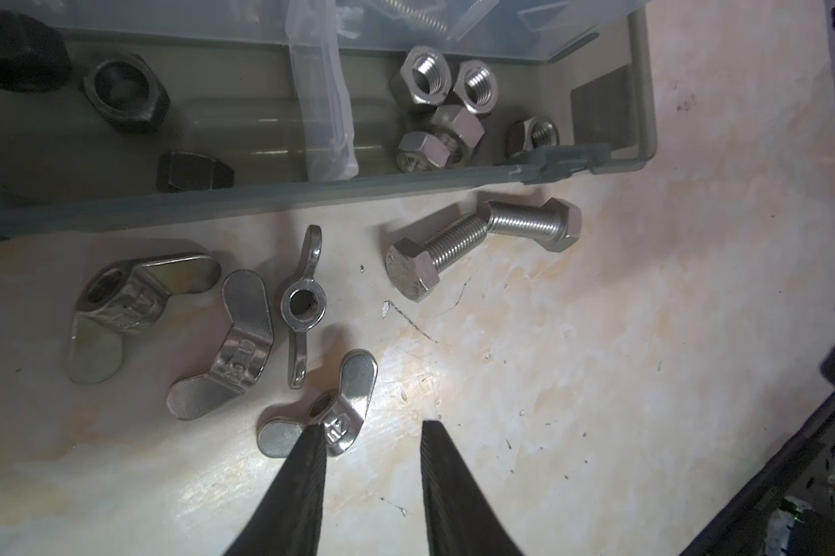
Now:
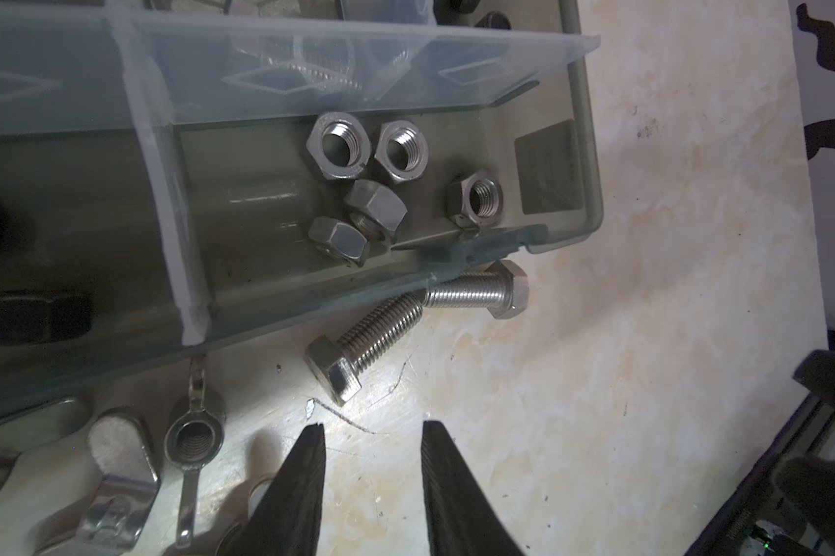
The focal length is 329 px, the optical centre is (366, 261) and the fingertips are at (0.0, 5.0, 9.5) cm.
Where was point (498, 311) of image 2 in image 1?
[550, 243]
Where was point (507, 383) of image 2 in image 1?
[552, 318]
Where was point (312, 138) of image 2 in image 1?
[405, 66]
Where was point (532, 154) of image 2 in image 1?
[587, 102]
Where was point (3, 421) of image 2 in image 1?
[164, 262]
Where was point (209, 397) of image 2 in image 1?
[314, 274]
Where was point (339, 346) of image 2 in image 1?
[421, 245]
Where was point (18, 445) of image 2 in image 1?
[172, 286]
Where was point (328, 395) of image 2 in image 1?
[405, 295]
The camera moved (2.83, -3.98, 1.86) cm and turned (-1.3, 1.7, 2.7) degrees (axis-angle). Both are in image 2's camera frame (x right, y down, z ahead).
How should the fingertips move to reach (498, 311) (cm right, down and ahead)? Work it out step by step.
In image 1: (550, 243)
Lens distortion: small
Without the rotation = (550, 243) rotated by (1.3, -1.7, -2.7) degrees = (537, 228)
Disparity in y = 228 - 311 = -83 px
Pixels from centre = 228 - 261 = -33 px
Depth = (focal length × move down - pixels from centre × move ahead) / disparity = (329 × (-3.98) - (-33) × 1.86) / (-83) = (-1309.42 - (-61.38)) / (-83) = -1248.04 / (-83) = 15.0 cm
Right of the camera ≈ 6.0 cm
Down from the camera ≈ 2.1 cm
From the fingertips = (right, down, depth) - fingertips = (6.0, 2.1, 15.0) - (0.0, 5.0, 9.5) = (6.0, -2.9, 5.5) cm
Between the fingers? no
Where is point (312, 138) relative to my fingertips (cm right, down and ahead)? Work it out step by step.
In image 1: (405, 66)
Lens distortion: small
Without the rotation = (405, 66) rotated by (1.3, -1.7, -2.7) degrees = (386, 55)
Disparity in y = 55 - 138 = -83 px
Pixels from centre = 55 - 261 = -206 px
Depth = (focal length × move down - pixels from centre × move ahead) / disparity = (329 × (-3.98) - (-206) × 1.86) / (-83) = (-1309.42 - (-383.16)) / (-83) = -926.26 / (-83) = 11.2 cm
Right of the camera ≈ -1.8 cm
Down from the camera ≈ -3.9 cm
From the fingertips = (right, down, depth) - fingertips = (-1.8, -3.9, 11.2) - (0.0, 5.0, 9.5) = (-1.8, -8.9, 1.7) cm
Between the fingers? no
